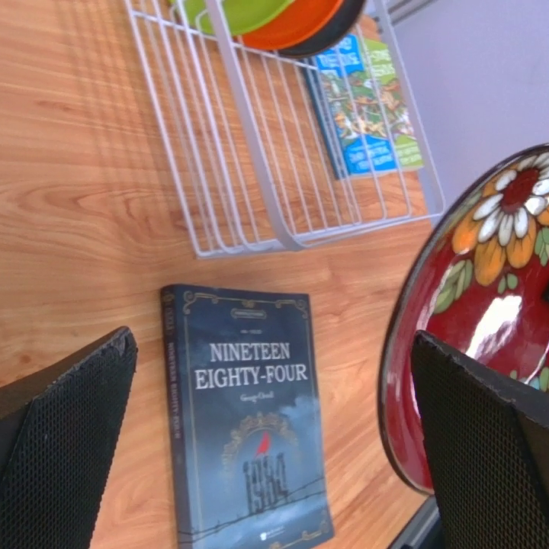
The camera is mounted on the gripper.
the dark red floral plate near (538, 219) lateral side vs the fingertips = right
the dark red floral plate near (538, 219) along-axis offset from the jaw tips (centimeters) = 7
